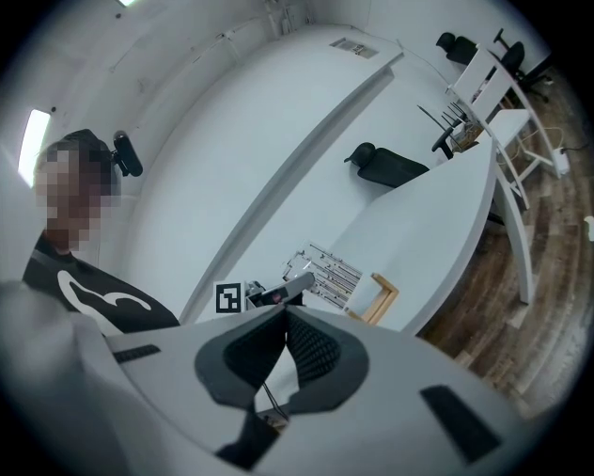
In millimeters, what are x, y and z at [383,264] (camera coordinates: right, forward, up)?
(250, 371, -77)

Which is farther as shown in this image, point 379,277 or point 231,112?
point 231,112

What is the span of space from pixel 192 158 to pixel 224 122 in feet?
1.493

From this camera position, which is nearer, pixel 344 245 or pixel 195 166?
pixel 344 245

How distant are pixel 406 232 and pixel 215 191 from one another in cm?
127.6

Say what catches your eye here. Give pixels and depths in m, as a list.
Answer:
- card [327, 272]: 0.264 m
- holder [382, 297]: 0.243 m

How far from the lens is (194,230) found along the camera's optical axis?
1103mm

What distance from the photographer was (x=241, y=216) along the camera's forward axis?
1042 millimetres

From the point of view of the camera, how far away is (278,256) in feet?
3.797

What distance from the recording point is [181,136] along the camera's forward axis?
3.513ft

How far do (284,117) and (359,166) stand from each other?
0.727 meters

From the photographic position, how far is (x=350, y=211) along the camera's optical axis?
1.081 m

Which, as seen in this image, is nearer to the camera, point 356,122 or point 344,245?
point 344,245

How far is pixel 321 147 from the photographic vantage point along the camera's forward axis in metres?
1.065

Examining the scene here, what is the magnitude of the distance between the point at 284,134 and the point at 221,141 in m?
0.578

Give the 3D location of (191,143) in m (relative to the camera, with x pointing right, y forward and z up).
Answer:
(-1.052, 1.062, 0.950)

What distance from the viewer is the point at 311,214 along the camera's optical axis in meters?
1.116

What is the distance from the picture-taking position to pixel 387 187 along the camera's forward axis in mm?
1026
